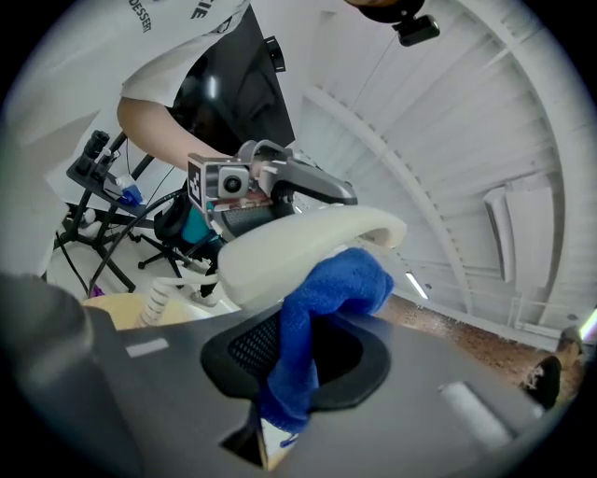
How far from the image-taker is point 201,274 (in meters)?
1.551

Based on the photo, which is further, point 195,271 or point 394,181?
point 394,181

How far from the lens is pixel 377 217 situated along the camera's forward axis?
10.5cm

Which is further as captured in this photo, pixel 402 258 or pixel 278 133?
pixel 402 258

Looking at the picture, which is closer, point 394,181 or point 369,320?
point 369,320

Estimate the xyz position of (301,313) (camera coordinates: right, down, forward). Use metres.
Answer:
(0.002, 0.043, 0.072)

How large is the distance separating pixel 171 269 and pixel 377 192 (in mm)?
3313

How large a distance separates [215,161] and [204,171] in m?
0.014

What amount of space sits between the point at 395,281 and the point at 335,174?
451.8cm

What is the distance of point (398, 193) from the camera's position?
6.842 ft

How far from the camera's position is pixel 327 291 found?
0.074 meters

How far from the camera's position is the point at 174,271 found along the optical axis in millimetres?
1086

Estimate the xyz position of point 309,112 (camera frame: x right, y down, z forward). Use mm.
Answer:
(186, -2219, 2056)

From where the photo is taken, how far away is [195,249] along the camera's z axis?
1098 millimetres

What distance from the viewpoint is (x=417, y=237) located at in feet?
7.911

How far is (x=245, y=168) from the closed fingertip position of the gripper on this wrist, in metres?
0.131

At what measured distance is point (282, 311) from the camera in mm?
77

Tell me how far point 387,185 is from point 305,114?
1991mm

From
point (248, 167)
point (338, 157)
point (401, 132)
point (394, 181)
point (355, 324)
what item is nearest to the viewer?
point (355, 324)

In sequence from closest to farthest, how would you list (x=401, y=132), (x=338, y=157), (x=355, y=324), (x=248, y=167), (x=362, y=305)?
(x=355, y=324) → (x=362, y=305) → (x=248, y=167) → (x=401, y=132) → (x=338, y=157)

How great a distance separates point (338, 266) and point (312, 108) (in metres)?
2.893

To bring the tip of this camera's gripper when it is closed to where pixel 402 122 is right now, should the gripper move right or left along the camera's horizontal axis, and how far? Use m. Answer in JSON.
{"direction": "right", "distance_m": 1.243}

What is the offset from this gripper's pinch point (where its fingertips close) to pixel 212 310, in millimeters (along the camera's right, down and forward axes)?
(-909, 740, 1139)

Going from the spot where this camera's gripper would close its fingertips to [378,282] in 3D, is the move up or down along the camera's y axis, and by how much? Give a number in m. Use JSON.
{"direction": "up", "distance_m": 0.022}

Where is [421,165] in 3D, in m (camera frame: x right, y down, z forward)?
(1.625, -0.928, 1.403)

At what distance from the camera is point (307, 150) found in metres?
3.040

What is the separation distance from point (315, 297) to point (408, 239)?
3.578 metres
